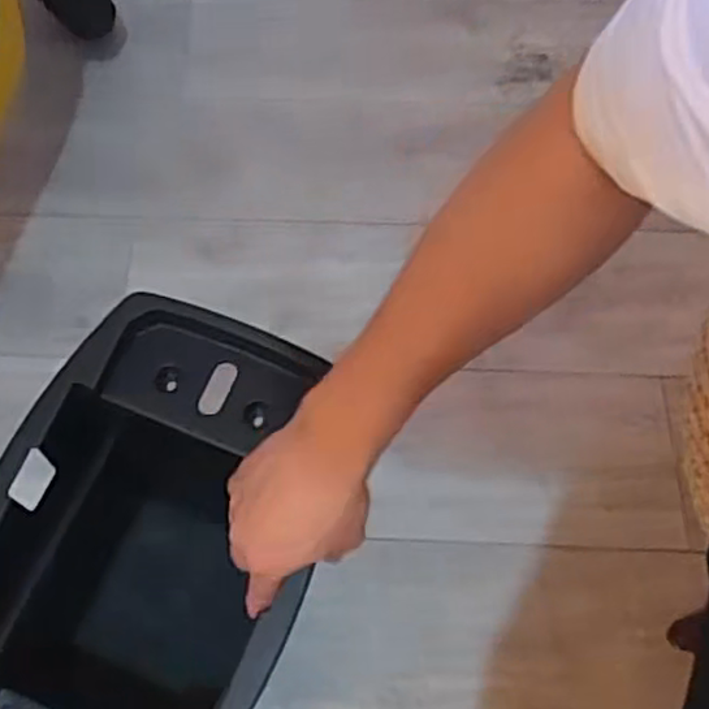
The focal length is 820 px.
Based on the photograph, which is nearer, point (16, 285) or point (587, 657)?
point (587, 657)

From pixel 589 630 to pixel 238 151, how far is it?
0.72m

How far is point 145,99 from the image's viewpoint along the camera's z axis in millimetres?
1096

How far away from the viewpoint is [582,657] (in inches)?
32.83

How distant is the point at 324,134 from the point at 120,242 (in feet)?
1.06

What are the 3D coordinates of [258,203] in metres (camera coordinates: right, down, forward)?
(-0.127, -0.197, 1.059)

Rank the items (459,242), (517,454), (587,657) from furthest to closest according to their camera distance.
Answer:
(517,454) → (587,657) → (459,242)

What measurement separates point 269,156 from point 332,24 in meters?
0.26

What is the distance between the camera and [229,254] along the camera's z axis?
101.5cm

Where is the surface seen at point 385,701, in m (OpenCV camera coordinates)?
(0.029, 0.341, 0.814)

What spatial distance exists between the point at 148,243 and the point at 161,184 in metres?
0.09

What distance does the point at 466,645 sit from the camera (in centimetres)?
84.4

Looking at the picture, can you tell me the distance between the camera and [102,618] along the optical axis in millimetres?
775

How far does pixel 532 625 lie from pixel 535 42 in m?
0.79

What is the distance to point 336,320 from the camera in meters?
0.98

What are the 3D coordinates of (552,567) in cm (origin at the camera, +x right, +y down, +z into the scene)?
(20.2, 22.0, 87.0)

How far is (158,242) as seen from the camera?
3.313 feet

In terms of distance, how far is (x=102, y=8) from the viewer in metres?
1.04

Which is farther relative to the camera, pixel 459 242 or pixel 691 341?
pixel 691 341

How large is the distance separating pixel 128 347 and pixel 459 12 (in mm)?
872

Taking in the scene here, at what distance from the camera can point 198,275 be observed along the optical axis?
0.99 meters

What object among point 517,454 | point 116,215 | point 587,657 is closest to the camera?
point 587,657

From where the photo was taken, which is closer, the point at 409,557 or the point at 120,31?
the point at 409,557
